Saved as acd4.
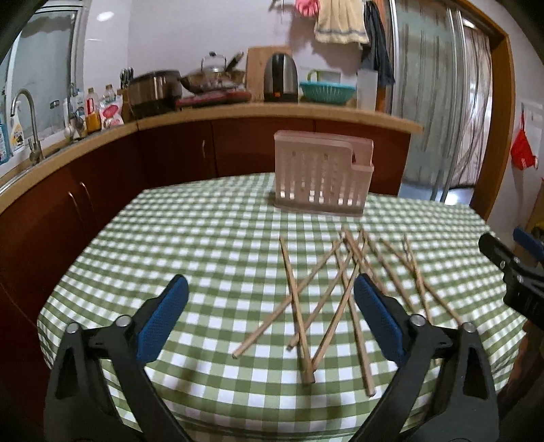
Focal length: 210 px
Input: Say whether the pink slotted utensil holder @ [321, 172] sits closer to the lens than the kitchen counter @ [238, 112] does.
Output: yep
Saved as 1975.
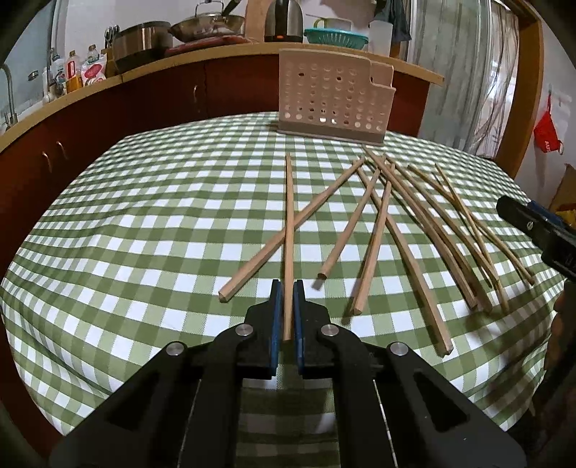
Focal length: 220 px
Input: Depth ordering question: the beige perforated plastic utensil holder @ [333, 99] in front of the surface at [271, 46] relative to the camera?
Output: yep
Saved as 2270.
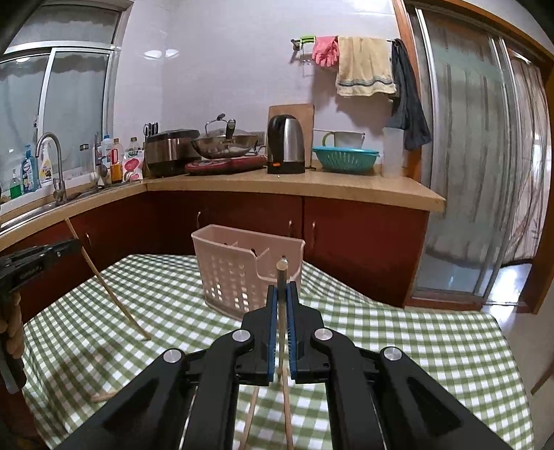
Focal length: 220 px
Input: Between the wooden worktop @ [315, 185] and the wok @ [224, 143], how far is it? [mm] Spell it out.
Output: four hundred eighty-three millimetres
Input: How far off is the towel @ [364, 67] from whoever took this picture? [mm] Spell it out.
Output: eight hundred nine millimetres
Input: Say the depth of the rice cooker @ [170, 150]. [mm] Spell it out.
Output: nine hundred fifty-six millimetres
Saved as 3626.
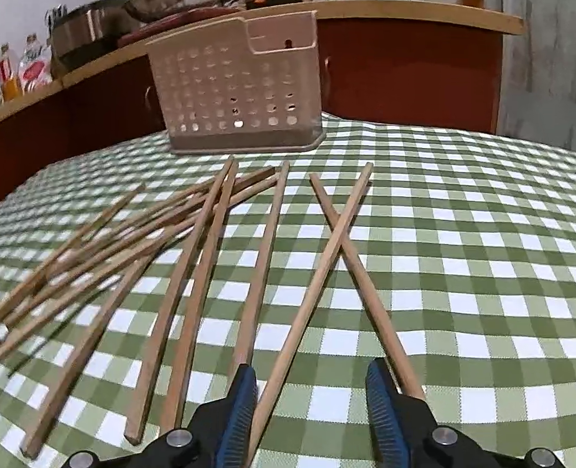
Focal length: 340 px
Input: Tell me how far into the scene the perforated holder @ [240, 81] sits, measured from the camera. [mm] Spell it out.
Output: three hundred ten millimetres
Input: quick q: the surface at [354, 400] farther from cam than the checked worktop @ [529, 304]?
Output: nope
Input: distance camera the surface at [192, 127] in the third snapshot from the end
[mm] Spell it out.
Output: three hundred eighty-two millimetres
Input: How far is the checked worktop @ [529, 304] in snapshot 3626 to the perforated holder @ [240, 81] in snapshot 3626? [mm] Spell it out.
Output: three hundred two millimetres
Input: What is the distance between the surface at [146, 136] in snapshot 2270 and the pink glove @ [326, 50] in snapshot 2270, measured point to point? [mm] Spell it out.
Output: one thousand eighty-five millimetres
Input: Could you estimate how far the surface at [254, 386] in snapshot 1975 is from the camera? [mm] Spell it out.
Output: ninety-two millimetres
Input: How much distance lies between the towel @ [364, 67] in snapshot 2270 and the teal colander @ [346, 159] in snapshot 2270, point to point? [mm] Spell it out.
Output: five hundred twenty-five millimetres
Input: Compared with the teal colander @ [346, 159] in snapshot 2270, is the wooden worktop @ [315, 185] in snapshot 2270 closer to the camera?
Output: yep
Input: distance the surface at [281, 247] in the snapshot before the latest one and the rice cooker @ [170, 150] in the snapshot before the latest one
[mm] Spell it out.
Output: nine hundred millimetres
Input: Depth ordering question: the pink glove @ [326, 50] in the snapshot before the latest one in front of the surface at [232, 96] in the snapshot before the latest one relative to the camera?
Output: yep
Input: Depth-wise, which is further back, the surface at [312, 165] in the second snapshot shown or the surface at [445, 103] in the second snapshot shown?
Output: the surface at [445, 103] in the second snapshot shown
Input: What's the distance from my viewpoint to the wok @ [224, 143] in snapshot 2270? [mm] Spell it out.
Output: eight hundred seventy-three millimetres
